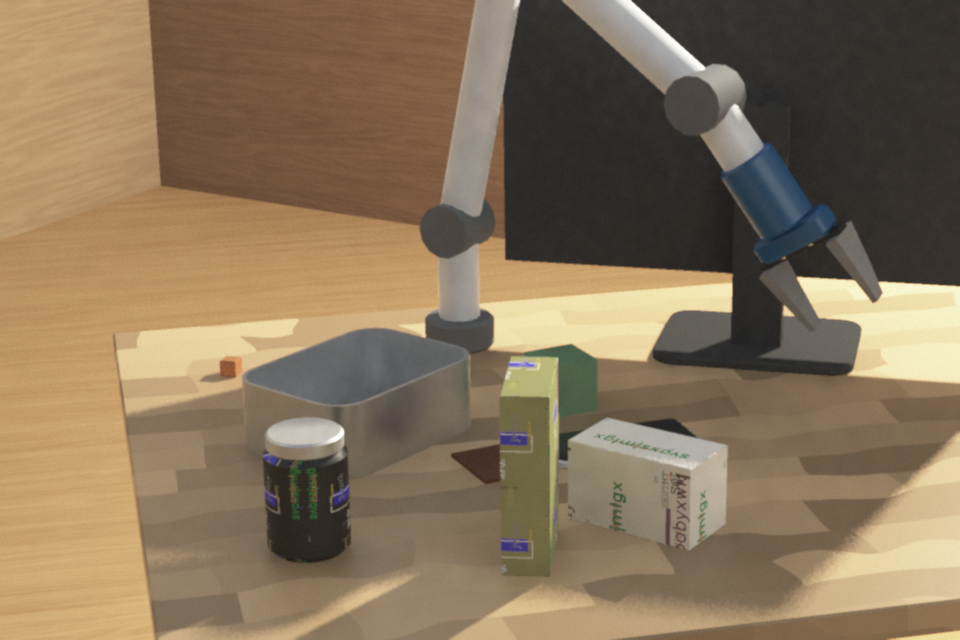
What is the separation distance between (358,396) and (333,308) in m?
2.554

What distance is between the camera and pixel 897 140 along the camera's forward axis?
6.982 feet

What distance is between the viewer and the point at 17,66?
17.010 feet

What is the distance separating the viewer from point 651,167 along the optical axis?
86.80 inches

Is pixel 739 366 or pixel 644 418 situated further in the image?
pixel 739 366

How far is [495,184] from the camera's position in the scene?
5139mm

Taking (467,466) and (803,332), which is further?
(803,332)

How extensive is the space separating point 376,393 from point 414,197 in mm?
3205

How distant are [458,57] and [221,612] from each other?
3576 mm

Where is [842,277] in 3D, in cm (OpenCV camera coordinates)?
(39.7, -4.7, 219.0)

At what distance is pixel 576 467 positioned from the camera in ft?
5.838

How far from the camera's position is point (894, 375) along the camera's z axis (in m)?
2.144

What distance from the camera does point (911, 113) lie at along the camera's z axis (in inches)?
83.29

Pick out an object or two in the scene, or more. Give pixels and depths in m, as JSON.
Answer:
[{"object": "box", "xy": [647, 483], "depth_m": 1.739}, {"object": "monitor", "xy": [666, 193], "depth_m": 2.210}]

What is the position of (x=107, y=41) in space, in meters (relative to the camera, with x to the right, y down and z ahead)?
(-1.019, -0.762, 5.463)

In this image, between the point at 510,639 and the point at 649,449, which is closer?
the point at 510,639

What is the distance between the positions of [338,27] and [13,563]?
2.279m

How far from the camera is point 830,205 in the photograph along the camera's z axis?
2168mm
